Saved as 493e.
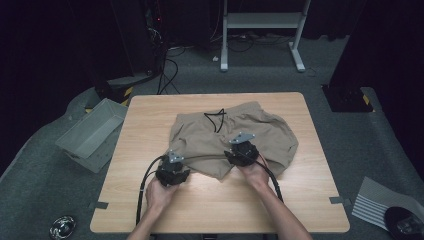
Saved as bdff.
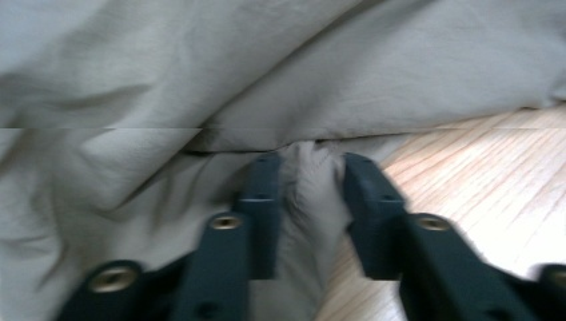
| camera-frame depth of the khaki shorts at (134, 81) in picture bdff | 10.7cm |
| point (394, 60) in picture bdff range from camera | 11.2cm |
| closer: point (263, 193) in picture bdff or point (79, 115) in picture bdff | Point (263, 193) in picture bdff |
